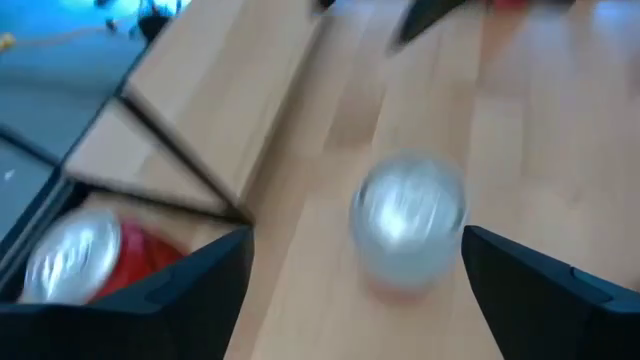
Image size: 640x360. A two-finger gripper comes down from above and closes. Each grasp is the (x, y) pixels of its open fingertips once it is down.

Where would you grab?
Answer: [[338, 218], [468, 244]]

